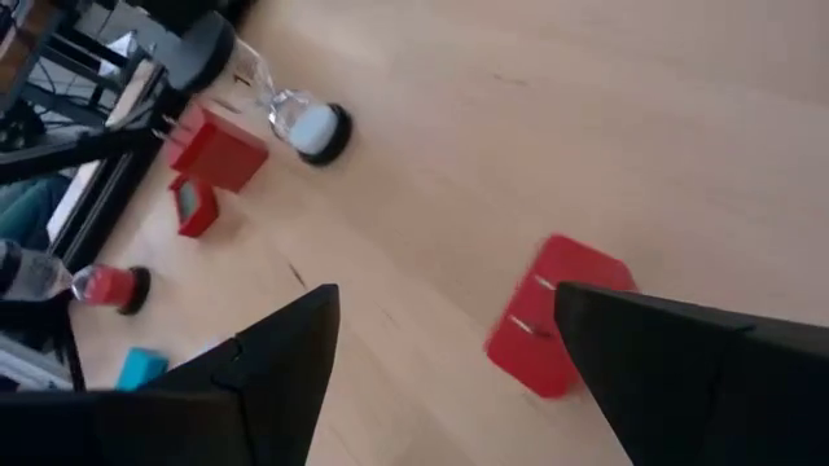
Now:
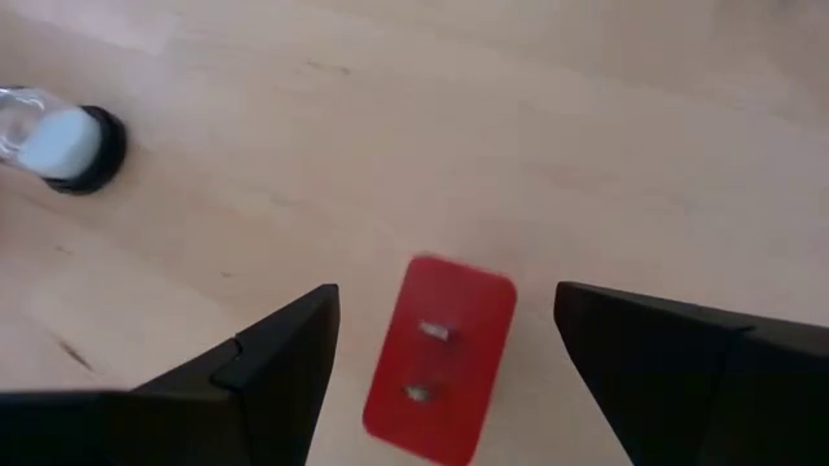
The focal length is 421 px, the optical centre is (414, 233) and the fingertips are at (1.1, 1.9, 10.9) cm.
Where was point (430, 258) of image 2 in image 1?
[562, 237]
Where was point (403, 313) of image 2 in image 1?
[531, 272]
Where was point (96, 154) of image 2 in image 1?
[331, 138]
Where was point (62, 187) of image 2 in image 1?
[307, 159]
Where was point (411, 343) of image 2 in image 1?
[534, 295]
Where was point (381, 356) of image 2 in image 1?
[510, 305]
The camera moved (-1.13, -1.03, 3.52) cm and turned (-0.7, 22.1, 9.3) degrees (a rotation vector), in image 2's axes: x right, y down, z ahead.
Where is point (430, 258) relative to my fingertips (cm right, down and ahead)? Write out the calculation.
In image 1: (562, 237)
Lens distortion: small
Corrected for the turn = (562, 237) rotated by (0.7, -22.1, -9.3) degrees = (393, 222)
Disparity in x = 393 − 430 = -37 px
Pixels from centre = 393 − 414 = -21 px
Depth = (focal length × move right − pixels from centre × move ahead) ÷ disparity = (421 × (-1.13) − (-21) × 3.52) ÷ (-37) = (-475.73 − (-73.92)) ÷ (-37) = -401.81 ÷ (-37) = 10.9 cm
Right of the camera = (x − centre x) × depth ÷ focal length = (430 − 414) × 10.9 ÷ 421 = 0.4 cm
Down from the camera = (y − centre y) × depth ÷ focal length = (258 − 233) × 10.9 ÷ 421 = 0.6 cm
From the fingertips = (right, down, depth) − fingertips = (0.4, 0.6, 10.9) − (1.1, 1.9, 10.9) = (-0.7, -1.3, 0.0) cm
If I closed now, would that point be between the fingertips? maybe
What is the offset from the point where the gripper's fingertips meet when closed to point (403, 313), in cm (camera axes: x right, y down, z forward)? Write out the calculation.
In image 1: (531, 272)
Lens distortion: small
Corrected for the turn = (531, 272) rotated by (0.7, -22.1, -9.3) degrees = (370, 260)
Disparity in y = 260 − 313 = -53 px
Pixels from centre = 260 − 233 = 27 px
Depth = (focal length × move down − pixels from centre × move ahead) ÷ disparity = (421 × (-1.03) − 27 × 3.52) ÷ (-53) = (-433.63 − 95.04) ÷ (-53) = -528.67 ÷ (-53) = 10.0 cm
Right of the camera = (x − centre x) × depth ÷ focal length = (403 − 414) × 10.0 ÷ 421 = -0.3 cm
Down from the camera = (y − centre y) × depth ÷ focal length = (313 − 233) × 10.0 ÷ 421 = 1.9 cm
From the fingertips = (right, down, depth) − fingertips = (-0.3, 1.9, 10.0) − (1.1, 1.9, 10.9) = (-1.4, 0.0, -0.9) cm
If I closed now, would that point be between the fingertips? yes
